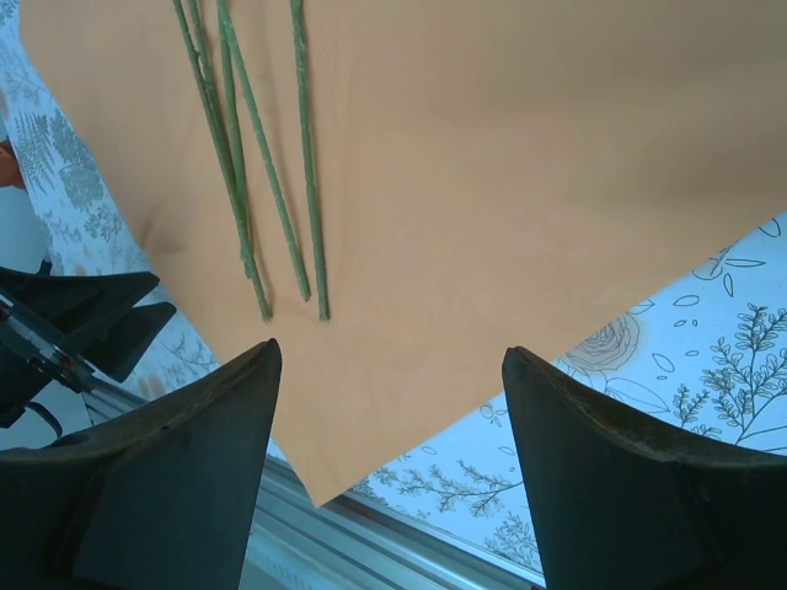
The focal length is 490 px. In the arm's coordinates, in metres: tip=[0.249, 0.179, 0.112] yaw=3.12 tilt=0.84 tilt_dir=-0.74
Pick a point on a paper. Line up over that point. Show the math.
Paper: at (531, 160)
Where the gripper would land: (531, 277)
Gap right in the picture ≈ -0.005 m
Gap up in the picture ≈ 0.051 m
Picture right, in the arm's axes = (cos(yaw), sin(yaw)) = (cos(3.12), sin(3.12)) = (-1.000, 0.022)
Picture up, in the arm's axes = (-sin(yaw), cos(yaw)) = (-0.022, -1.000)
Move = gap right × picture right + gap up × picture up = -0.005 × (-1.000, 0.022) + 0.051 × (-0.022, -1.000) = (0.004, -0.051) m
New position = tip + move = (0.249, 0.179) + (0.004, -0.051) = (0.253, 0.128) m
Distance to move = √(0.004² + (-0.051)²) = 0.051 m
Lined up before moving (within 0.02 m)? 0.051 ≥ 0.02, so no
